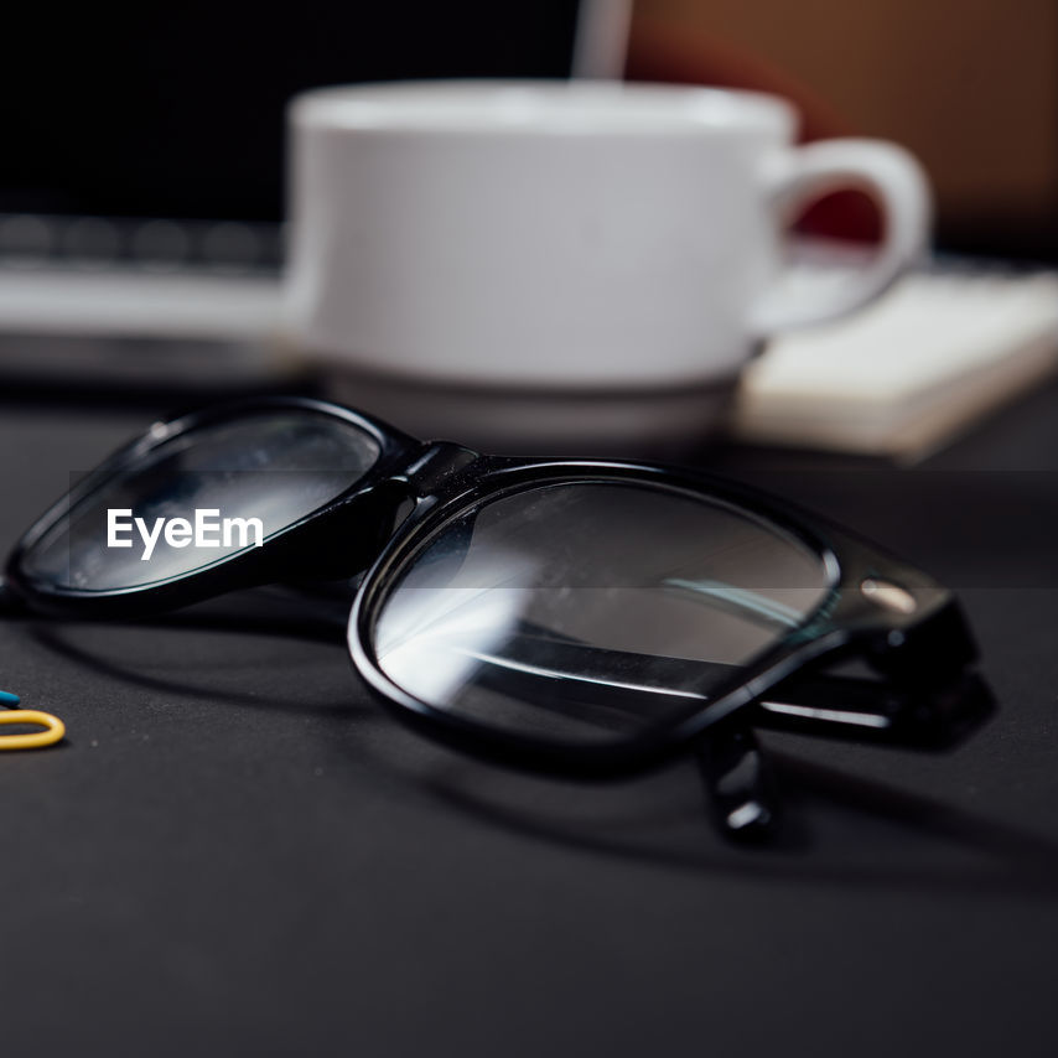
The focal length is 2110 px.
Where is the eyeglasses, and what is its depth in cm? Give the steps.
Location: (525, 589)
Opposite edges: (57, 502), (985, 691)
Size in pixels = sqrt((985 - 57)^2 + (691 - 502)^2) = 947 px
Real size ≈ 10.8 cm
Distance from the camera = focal length * real size / size in pixels = 2110 * 10.8 / 947 = 24.1 cm
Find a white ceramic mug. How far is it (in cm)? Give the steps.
Location: (563, 229)
Opposite edges: (291, 233), (924, 224)
Size in pixels = sqrt((924 - 291)^2 + (233 - 224)^2) = 633 px
Real size ≈ 9.7 cm
Distance from the camera = focal length * real size / size in pixels = 2110 * 9.7 / 633 = 32.3 cm
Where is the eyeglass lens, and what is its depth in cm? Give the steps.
Location: (589, 608)
Opposite edges: (373, 637), (826, 576)
Size in pixels = sqrt((826 - 373)^2 + (637 - 576)^2) = 457 px
Real size ≈ 5.2 cm
Distance from the camera = focal length * real size / size in pixels = 2110 * 5.2 / 457 = 24.0 cm
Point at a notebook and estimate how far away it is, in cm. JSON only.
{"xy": [907, 366], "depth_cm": 36.4}
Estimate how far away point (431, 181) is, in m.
0.318
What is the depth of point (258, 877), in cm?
20.3
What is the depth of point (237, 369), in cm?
37.5
